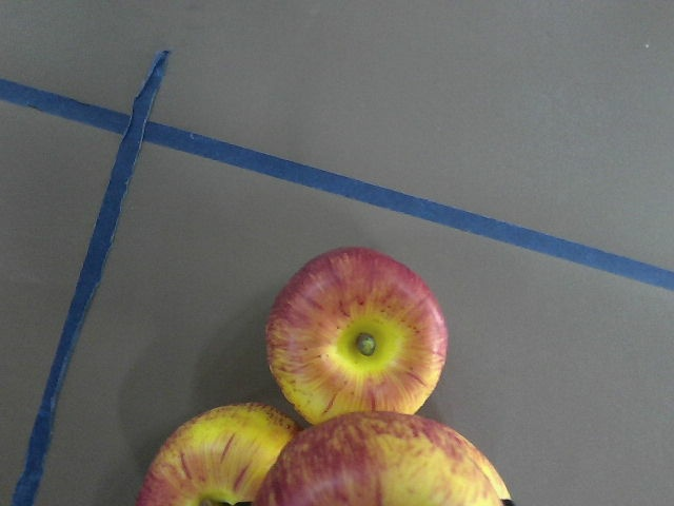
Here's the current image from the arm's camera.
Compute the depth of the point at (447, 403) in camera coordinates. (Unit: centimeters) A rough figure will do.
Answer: 23 centimeters
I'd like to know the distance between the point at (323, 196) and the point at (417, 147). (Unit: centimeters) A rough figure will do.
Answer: 5 centimeters
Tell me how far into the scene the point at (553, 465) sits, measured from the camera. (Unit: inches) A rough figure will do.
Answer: 9 inches
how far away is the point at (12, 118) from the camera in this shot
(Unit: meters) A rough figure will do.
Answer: 0.23 meters
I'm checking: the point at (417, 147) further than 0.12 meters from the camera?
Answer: yes
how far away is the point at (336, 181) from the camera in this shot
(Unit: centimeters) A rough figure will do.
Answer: 24 centimeters
